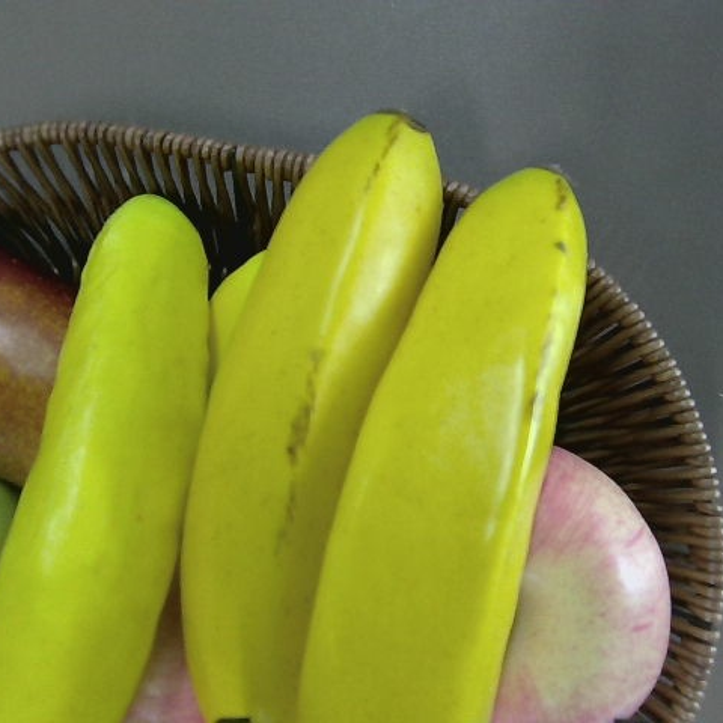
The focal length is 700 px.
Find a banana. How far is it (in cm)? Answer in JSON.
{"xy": [413, 618], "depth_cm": 12.9}
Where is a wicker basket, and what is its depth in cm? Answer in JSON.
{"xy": [33, 189], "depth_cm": 24.2}
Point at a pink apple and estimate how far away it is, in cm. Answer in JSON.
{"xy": [589, 633], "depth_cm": 15.8}
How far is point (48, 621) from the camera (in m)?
0.145
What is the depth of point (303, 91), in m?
0.258
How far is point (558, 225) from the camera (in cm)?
15.0
